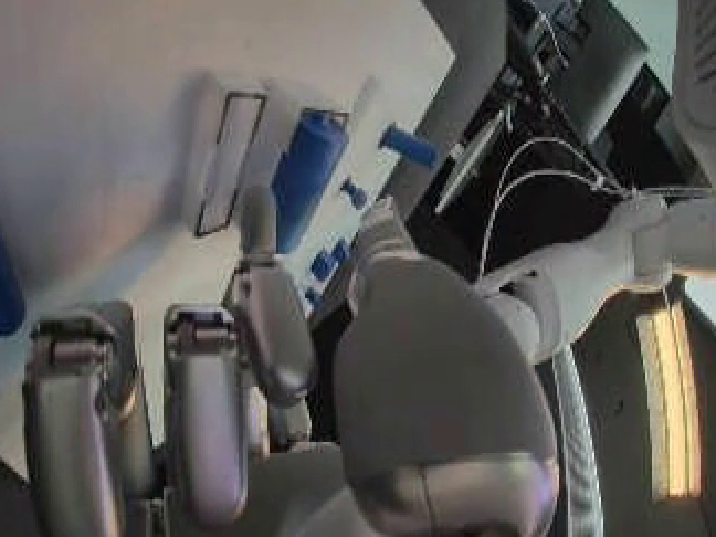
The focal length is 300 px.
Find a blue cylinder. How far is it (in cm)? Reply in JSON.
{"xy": [317, 144], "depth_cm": 12.3}
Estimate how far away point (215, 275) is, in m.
0.178
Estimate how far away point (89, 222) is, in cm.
8.7
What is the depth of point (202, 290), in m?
0.176
